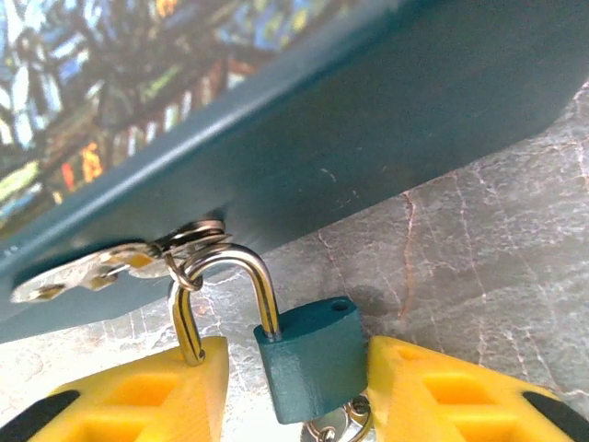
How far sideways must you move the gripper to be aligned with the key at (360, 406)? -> For the key at (360, 406): 1.6 centimetres right.
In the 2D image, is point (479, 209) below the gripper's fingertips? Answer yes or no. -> No.
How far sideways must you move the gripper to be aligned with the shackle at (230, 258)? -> For the shackle at (230, 258): 1.4 centimetres left.
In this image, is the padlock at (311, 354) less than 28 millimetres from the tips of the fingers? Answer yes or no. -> yes
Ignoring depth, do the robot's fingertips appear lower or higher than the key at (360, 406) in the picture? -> The robot's fingertips are higher in the picture.
